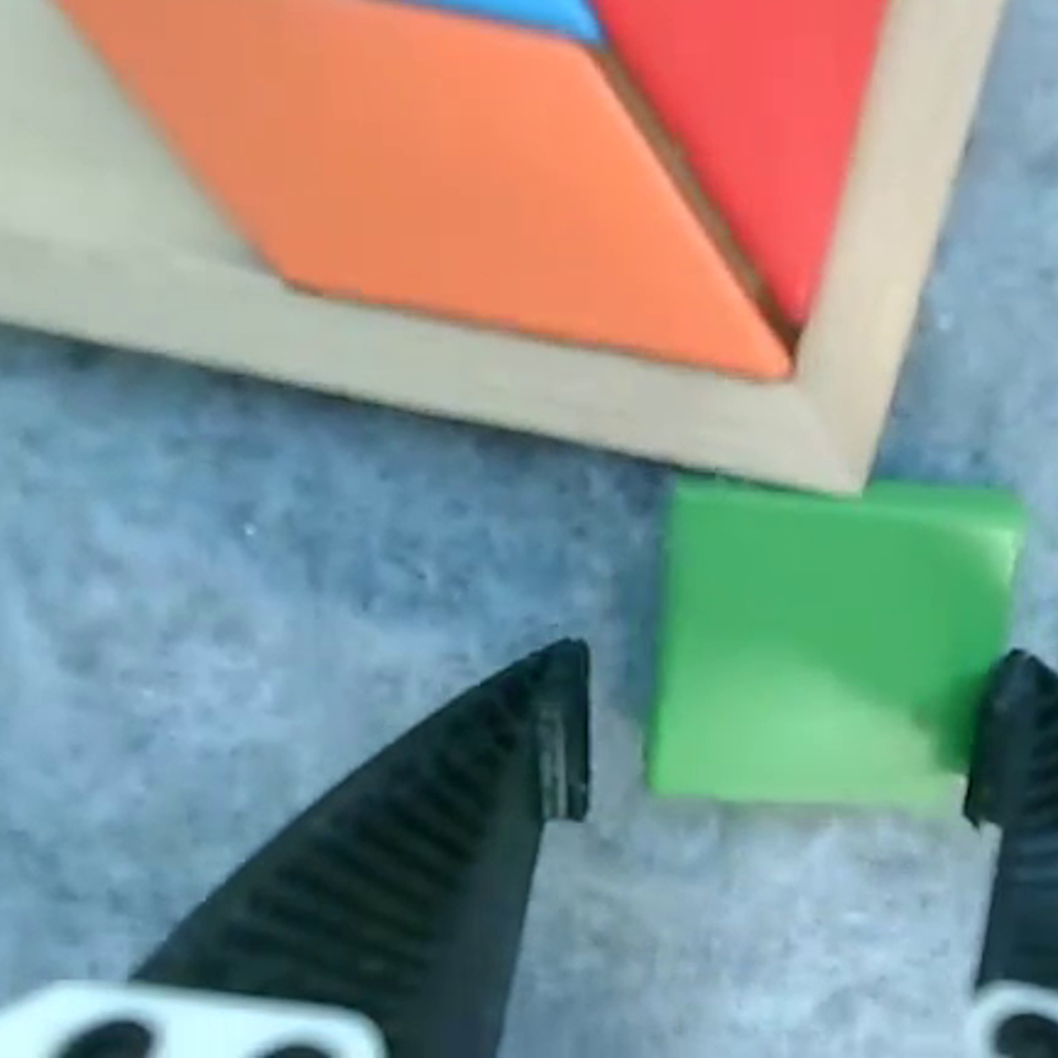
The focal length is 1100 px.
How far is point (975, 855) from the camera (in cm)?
13.0
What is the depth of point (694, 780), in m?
0.117
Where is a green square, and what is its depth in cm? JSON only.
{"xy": [836, 628], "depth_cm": 11.0}
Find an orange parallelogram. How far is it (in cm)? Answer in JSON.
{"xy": [417, 157], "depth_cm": 9.6}
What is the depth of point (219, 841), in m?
0.133
